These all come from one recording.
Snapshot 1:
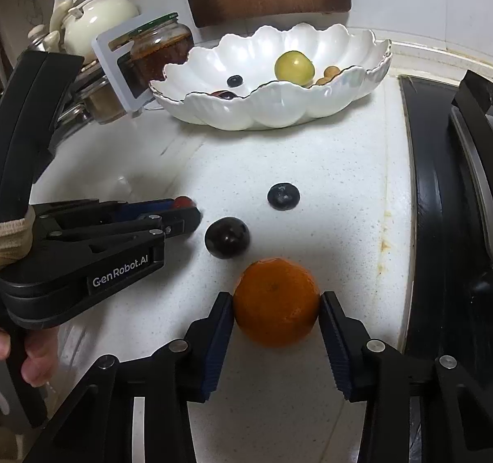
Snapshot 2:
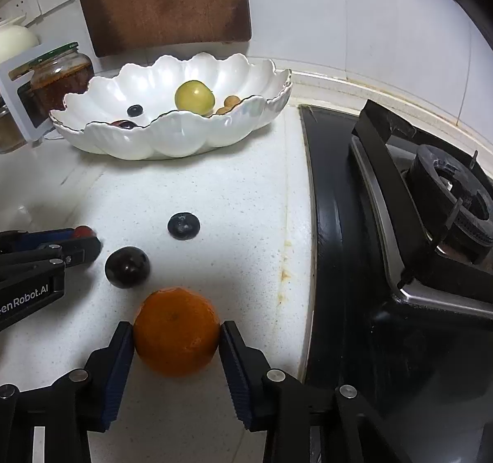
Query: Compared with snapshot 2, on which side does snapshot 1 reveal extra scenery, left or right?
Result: left
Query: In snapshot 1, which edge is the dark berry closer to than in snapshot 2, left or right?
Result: right
